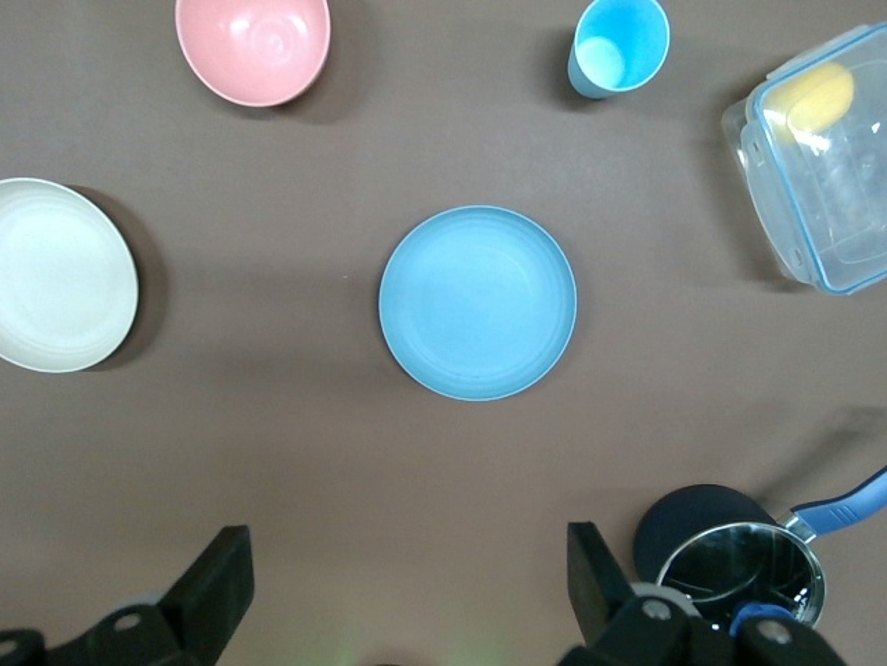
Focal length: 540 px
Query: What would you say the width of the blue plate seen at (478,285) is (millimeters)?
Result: 201mm
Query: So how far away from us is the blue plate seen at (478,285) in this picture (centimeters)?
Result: 55.8cm
